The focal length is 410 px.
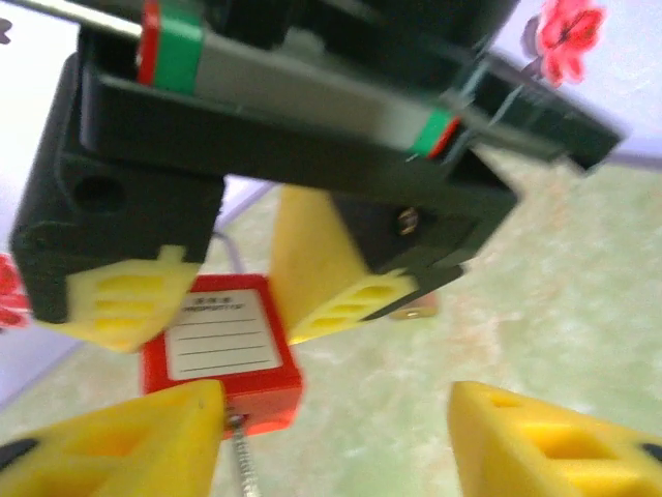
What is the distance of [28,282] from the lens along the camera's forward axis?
2.51 inches

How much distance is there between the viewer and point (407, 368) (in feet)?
1.212

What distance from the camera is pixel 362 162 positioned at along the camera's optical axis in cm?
5.6

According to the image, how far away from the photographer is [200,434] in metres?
0.079

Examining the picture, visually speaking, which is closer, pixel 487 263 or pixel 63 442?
pixel 63 442

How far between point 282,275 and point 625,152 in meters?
0.574

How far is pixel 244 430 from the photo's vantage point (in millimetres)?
105

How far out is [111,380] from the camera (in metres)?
0.451

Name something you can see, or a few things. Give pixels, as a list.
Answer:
- key (243, 466)

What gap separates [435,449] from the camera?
312mm

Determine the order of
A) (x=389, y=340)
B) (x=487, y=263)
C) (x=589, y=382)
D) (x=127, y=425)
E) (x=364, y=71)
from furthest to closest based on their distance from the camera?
(x=487, y=263) > (x=389, y=340) > (x=589, y=382) > (x=127, y=425) > (x=364, y=71)

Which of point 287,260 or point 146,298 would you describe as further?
point 287,260

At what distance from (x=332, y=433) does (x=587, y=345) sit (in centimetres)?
22.8

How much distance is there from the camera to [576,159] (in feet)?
0.239

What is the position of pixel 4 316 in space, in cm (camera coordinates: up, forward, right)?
(-7.9, 46.6, -37.8)

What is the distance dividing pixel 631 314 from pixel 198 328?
1.265 ft

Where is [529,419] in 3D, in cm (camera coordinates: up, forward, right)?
(-3.0, 7.1, 3.5)
